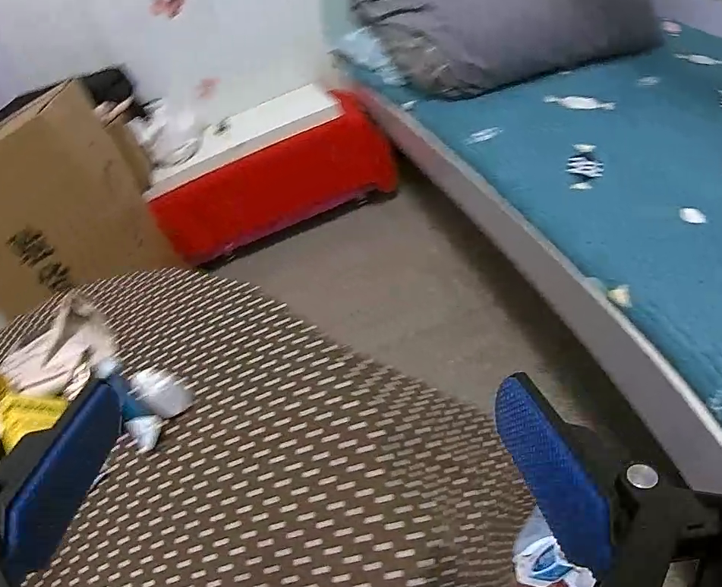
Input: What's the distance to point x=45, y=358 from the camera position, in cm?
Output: It's 34.4 cm away.
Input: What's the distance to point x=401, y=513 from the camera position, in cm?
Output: It's 22.3 cm away.
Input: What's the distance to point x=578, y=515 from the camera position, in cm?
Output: It's 7.5 cm away.
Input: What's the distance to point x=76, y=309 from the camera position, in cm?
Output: It's 36.4 cm away.
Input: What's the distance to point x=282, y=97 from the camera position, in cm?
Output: It's 159.9 cm away.
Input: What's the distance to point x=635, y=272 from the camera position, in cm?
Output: It's 62.0 cm away.
